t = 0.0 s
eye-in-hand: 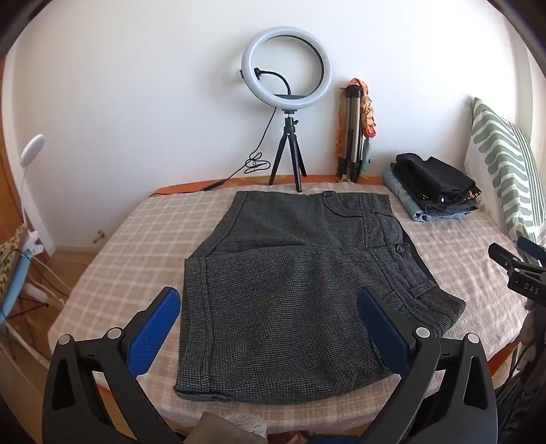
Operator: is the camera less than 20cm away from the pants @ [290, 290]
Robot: no
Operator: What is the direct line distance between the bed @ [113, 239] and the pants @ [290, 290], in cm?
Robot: 46.3cm
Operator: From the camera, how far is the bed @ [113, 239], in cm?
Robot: 43.1cm
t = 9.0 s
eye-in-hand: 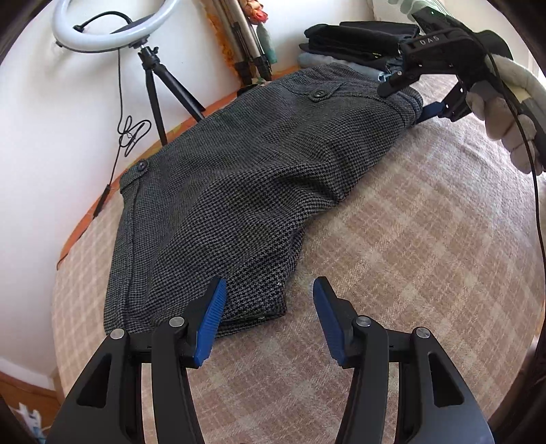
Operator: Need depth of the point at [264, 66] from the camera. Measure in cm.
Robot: 33.1cm
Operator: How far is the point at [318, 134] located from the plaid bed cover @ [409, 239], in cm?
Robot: 11.5cm
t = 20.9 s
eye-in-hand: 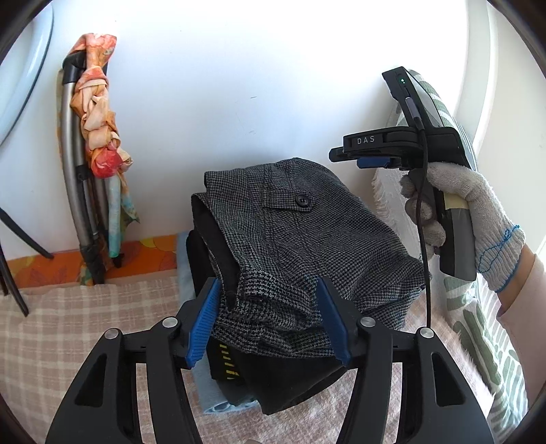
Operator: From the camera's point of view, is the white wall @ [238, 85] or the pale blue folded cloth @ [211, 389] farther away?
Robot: the white wall
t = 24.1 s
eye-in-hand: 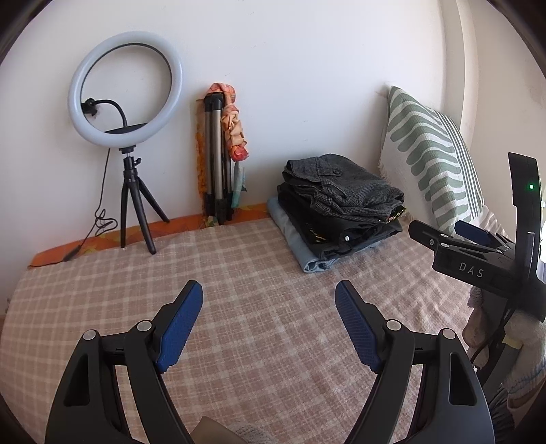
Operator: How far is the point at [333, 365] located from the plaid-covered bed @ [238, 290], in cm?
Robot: 19.2cm
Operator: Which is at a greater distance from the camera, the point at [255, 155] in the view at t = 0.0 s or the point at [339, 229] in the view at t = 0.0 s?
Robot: the point at [255, 155] in the view at t = 0.0 s
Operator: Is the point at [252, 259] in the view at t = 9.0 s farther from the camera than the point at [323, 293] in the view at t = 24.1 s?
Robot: no
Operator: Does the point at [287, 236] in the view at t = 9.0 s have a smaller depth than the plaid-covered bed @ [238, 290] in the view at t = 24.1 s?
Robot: yes
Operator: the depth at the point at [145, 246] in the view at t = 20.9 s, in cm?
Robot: 31.1cm
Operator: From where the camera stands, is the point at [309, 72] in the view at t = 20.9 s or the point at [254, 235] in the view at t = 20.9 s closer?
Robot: the point at [254, 235] in the view at t = 20.9 s
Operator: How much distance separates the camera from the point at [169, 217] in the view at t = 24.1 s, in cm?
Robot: 50.5cm
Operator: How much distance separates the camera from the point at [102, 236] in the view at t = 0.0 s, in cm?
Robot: 82.7cm
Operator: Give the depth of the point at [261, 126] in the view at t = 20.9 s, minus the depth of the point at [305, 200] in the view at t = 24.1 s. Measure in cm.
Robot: -11.6cm
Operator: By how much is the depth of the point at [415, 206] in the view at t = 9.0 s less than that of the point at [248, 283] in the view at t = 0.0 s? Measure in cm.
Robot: 13.4cm
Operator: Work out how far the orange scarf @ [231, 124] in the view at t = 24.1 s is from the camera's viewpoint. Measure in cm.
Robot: 39.2cm
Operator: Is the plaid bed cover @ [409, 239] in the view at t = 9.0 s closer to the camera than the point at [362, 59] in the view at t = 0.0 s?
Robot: yes
